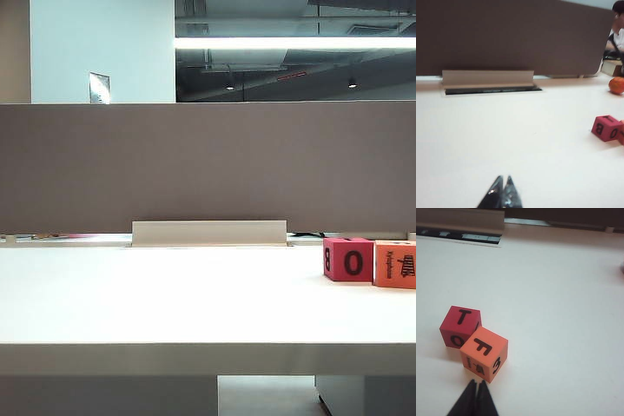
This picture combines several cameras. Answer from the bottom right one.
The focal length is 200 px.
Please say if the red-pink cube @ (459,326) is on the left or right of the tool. left
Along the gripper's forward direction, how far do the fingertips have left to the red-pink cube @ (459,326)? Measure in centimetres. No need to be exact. 18 centimetres
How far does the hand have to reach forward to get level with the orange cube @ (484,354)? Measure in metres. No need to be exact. 0.14 metres
